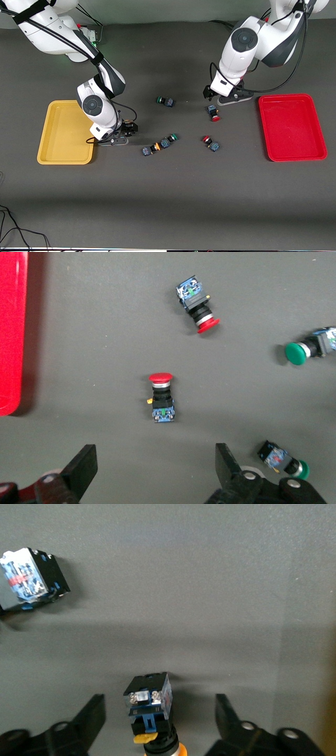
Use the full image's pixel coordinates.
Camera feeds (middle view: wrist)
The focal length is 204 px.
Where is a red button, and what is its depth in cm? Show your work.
Pixel: (161, 396)
Endpoints: (158, 372), (162, 421)
Apparent span = sqrt((162 - 158)^2 + (421 - 372)^2) = 49 px
Physical span: about 8.0 cm
Distance = focal length * physical span / apparent span = 204 * 8.0 / 49 = 33.3 cm
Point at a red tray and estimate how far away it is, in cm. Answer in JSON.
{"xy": [11, 330], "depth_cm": 32.5}
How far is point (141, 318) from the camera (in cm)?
32.7
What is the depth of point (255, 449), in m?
0.372
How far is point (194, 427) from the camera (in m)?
0.363
